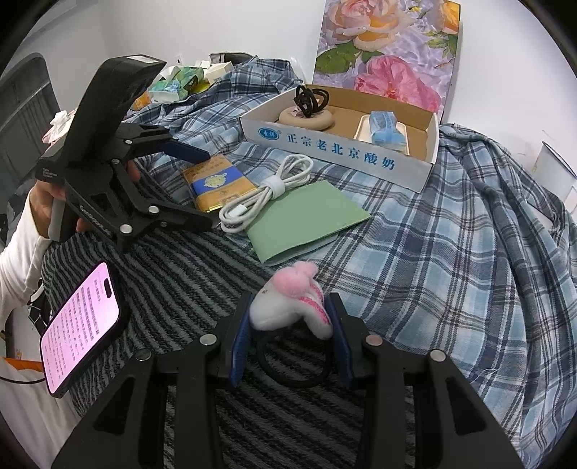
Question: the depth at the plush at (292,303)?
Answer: Approximately 9.8 cm.

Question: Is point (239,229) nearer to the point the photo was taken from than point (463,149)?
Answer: yep

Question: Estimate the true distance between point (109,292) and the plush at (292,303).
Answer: It's about 13.4 cm.

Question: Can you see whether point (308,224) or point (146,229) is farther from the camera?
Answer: Point (308,224) is deeper.

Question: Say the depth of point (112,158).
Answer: Approximately 12.3 cm.

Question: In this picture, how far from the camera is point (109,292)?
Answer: The depth is 12.0 cm.

